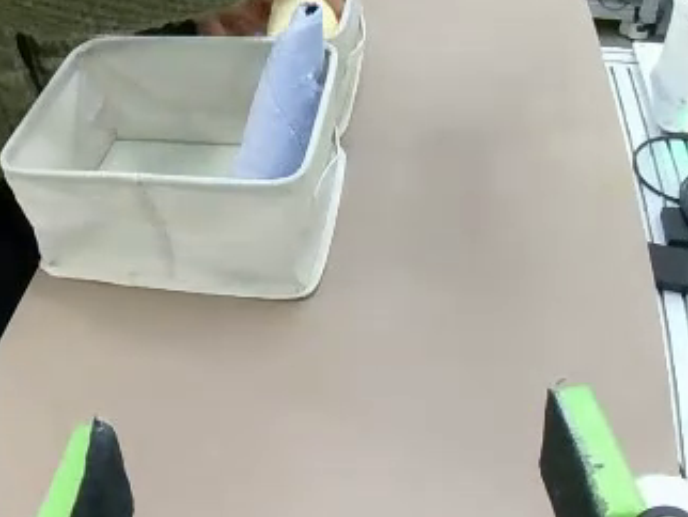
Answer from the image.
Let me know whether the spot at column 103, row 251 is farther from the camera than 100 cm. Return a boolean.
false
Looking at this photo, what's the depth of the spot at column 340, row 366? (Unit: centimeters) Number only.
66.7
depth of the spot at column 67, row 210
(Unit: centimeters) Number only.
65.5
How far does the spot at column 424, row 353 lie from the point of view of this shot? (Unit: centimeters) Number only.
68.5
What's the depth to the spot at column 216, row 359? (Unit: centimeters) Number only.
65.6
